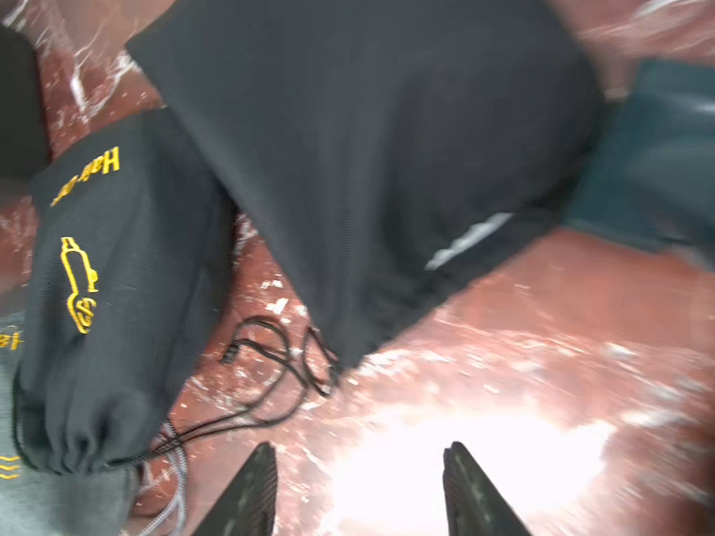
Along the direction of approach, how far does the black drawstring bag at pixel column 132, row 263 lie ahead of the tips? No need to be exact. Roughly 11 centimetres
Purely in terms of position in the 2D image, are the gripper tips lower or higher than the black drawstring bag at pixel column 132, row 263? Lower
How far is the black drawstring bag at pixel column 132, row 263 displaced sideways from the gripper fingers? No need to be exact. Left by 13 centimetres
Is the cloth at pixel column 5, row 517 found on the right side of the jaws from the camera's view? No
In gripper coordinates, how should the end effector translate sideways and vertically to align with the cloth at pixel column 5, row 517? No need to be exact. Left by 23 centimetres, down by 14 centimetres
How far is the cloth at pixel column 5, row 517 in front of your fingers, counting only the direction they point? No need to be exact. Roughly 6 centimetres
